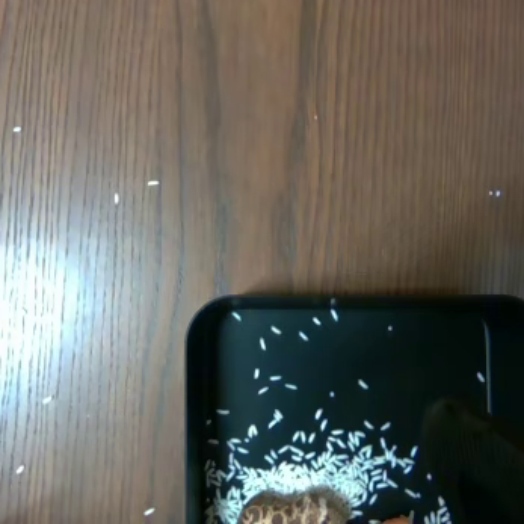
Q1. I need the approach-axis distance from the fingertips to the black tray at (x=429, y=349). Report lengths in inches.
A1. 6.4 inches

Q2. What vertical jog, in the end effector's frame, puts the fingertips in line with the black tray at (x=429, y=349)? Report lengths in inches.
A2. 4.1 inches down

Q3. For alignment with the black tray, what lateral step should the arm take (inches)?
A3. 5.5 inches to the right

